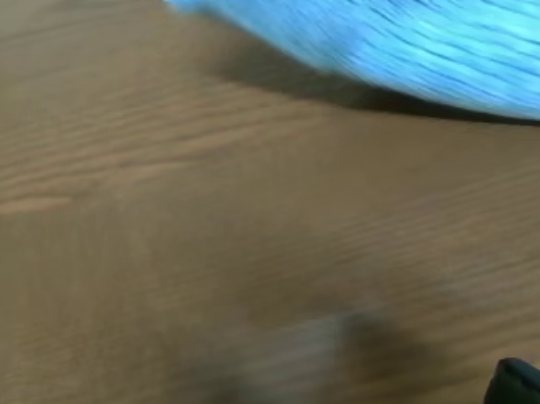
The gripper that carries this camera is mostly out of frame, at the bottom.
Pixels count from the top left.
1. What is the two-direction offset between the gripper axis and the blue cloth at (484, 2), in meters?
0.122 meters right; 0.042 meters up
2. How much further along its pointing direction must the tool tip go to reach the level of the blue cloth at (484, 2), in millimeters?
201 millimeters
